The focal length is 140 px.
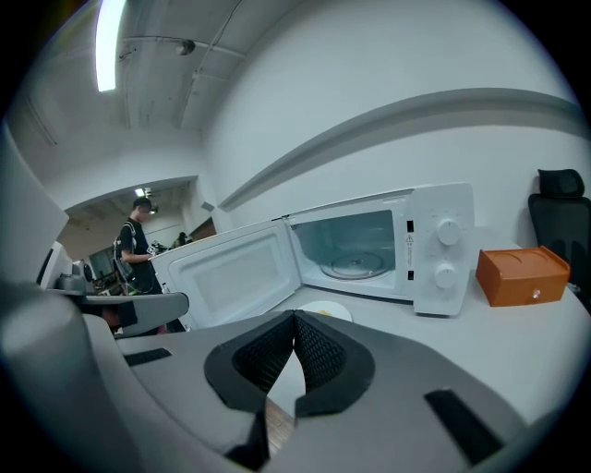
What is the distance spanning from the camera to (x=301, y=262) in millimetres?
460

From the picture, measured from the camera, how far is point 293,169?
3.964 ft

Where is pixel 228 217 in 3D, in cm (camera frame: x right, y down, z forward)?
(-121.7, -39.7, 236.3)

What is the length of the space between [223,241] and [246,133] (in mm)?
1537

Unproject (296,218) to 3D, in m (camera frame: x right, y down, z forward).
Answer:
(0.003, -0.061, 0.401)

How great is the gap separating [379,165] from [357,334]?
3.332 feet

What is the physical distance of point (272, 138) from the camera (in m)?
1.058

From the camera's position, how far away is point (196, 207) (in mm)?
3139

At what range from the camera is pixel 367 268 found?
15.59 inches

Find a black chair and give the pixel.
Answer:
[561, 207]

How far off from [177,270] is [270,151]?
1.241m

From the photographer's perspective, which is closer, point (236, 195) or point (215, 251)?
point (215, 251)

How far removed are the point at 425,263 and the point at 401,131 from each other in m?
0.908

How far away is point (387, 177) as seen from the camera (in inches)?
30.01

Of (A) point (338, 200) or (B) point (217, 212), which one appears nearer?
(A) point (338, 200)

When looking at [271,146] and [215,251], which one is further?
[271,146]

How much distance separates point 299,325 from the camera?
9.6 cm

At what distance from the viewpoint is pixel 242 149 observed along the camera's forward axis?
1.365m
